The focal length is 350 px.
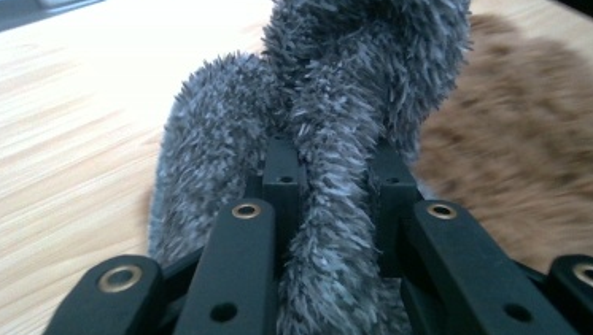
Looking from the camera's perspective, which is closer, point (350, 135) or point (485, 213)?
point (350, 135)

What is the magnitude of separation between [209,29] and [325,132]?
0.30 m

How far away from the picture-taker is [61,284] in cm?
20.4

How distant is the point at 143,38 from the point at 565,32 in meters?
0.45

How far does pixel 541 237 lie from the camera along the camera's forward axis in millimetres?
230

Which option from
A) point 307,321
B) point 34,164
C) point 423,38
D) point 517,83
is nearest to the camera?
point 307,321

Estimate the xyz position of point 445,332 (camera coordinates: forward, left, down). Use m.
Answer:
(0.060, -0.026, 0.029)

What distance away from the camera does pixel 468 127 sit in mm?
281

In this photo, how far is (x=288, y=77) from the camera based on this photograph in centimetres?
11.0

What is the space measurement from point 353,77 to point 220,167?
5.0 centimetres

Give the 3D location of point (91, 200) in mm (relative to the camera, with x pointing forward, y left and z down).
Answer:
(235, 140, 23)

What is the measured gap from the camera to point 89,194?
23.8 centimetres

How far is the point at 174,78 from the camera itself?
30.7 cm

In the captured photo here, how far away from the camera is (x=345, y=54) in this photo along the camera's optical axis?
10.0 cm

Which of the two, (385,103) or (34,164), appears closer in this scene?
(385,103)

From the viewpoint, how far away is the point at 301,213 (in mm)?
87

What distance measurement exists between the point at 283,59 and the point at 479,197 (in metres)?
0.20

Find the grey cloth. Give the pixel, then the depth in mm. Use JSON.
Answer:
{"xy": [341, 172], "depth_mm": 88}
